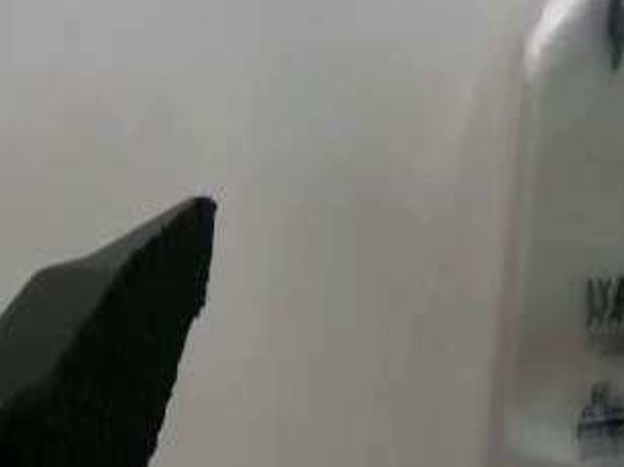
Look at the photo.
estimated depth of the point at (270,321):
50.7 cm
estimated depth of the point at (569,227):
40.7 cm
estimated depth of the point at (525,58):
38.6 cm
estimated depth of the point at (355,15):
44.3 cm
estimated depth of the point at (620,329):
43.2 cm
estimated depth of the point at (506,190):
45.7 cm
